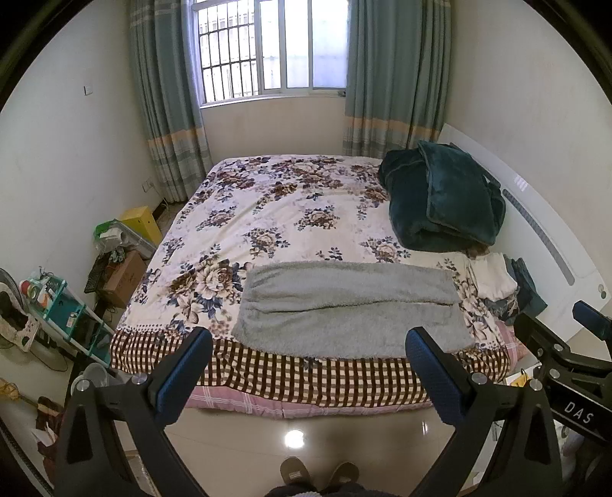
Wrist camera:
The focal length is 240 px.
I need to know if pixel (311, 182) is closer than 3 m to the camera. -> yes
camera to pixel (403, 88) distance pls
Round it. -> 1.4 m from the camera.
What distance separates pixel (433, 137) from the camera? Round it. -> Approximately 1.7 m.
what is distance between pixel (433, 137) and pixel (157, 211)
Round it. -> Around 2.8 m, point to point.
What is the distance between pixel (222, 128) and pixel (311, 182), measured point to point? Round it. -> Around 1.1 m.
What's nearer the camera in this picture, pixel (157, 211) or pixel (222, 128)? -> Pixel (222, 128) is closest.
